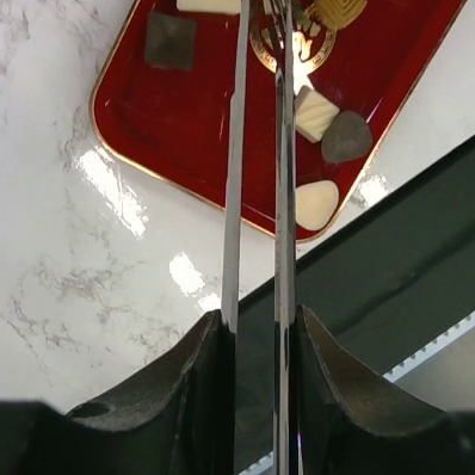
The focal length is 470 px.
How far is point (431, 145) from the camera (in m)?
0.327
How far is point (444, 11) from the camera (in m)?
0.288
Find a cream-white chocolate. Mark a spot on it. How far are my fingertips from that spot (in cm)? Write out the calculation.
Where the fingertips would meet: at (256, 319), depth ≈ 14.9 cm
Cream-white chocolate: at (315, 110), depth ≈ 28.9 cm
Forward = object depth - fingertip depth = 28.9 - 14.9 = 14.0 cm
Right of the fingertips ≈ 3.5 cm
Down from the fingertips ≈ -11.2 cm
Distance = sqrt(forward^2 + right^2 + down^2) = sqrt(14.0^2 + 3.5^2 + (-11.2)^2) = 18.3 cm
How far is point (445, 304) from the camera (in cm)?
36.4
